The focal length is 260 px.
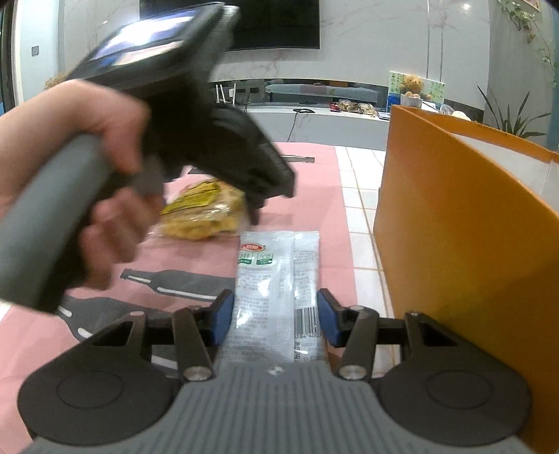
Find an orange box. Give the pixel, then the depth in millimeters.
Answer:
(456, 243), 88 millimeters

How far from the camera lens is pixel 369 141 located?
133.2cm

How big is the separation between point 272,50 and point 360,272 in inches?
63.17

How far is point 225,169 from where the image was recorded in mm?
161

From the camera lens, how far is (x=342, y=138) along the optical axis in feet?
4.445

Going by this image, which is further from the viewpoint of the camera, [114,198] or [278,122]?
[278,122]

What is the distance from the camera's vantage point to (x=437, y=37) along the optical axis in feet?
3.588

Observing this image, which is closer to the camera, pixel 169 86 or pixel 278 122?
pixel 169 86

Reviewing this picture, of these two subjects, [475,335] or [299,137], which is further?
[299,137]

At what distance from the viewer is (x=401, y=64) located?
1.258 meters

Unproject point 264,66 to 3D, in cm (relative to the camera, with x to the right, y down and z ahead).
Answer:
(-9.1, -99.0, 141.5)

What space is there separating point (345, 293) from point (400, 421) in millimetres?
130

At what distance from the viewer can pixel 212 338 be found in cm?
9.3

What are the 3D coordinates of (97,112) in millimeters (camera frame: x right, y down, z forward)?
(-72, -47, 80)

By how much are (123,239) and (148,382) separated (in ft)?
0.259

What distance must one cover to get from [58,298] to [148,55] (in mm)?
108

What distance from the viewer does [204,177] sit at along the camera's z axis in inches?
13.17

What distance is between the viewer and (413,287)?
0.127 metres
